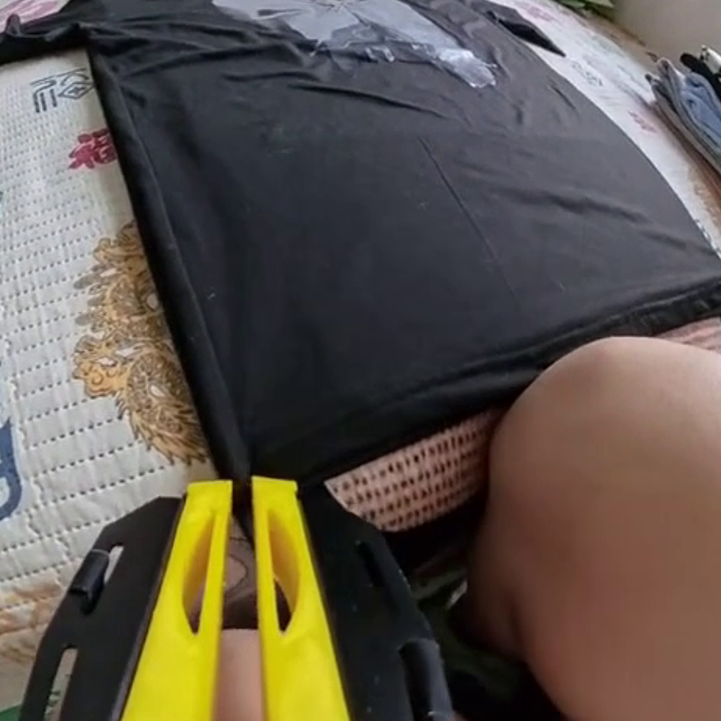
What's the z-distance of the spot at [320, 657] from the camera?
2.5 in

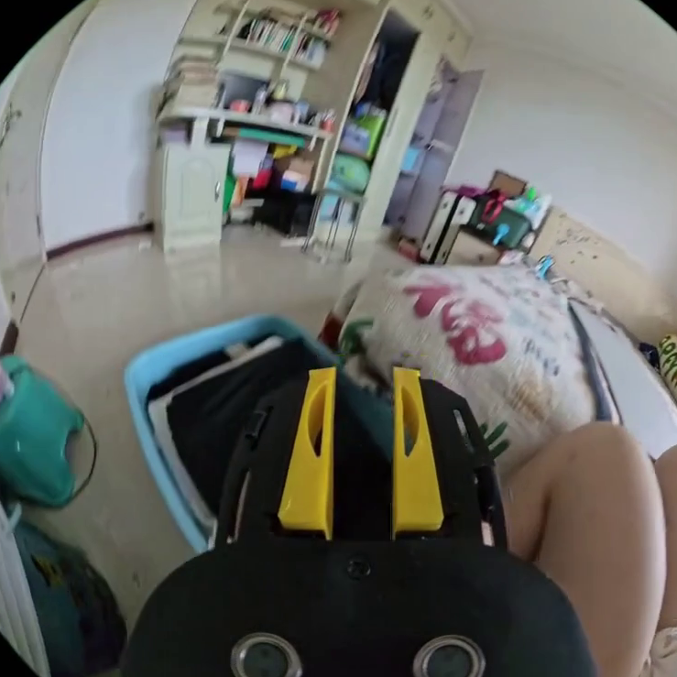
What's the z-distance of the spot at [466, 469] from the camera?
2.6 in

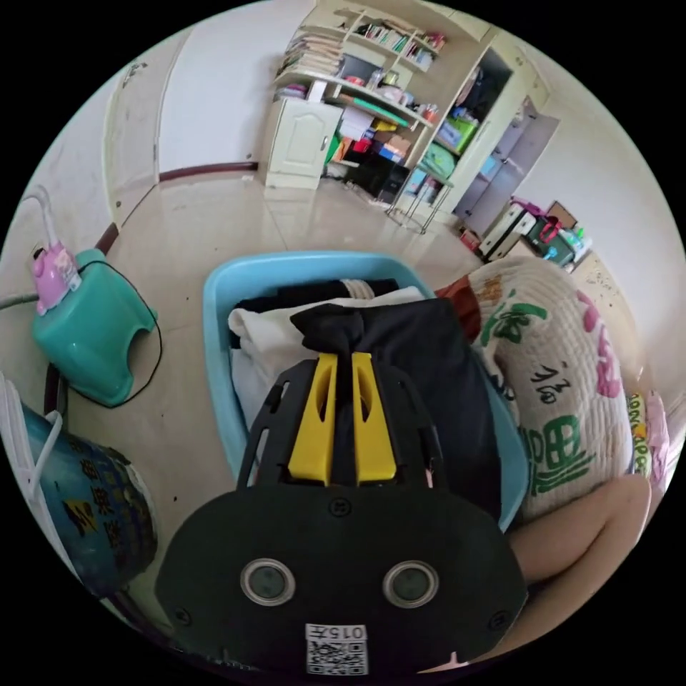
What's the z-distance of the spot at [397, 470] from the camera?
2.4 in

